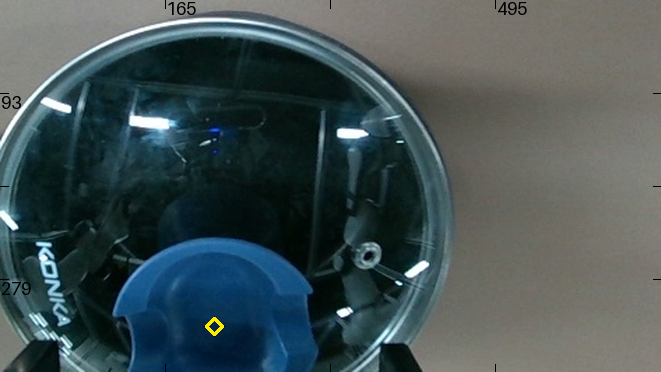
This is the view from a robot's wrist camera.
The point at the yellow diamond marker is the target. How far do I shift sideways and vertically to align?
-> 0 centimeters left, then 1 centimeter up
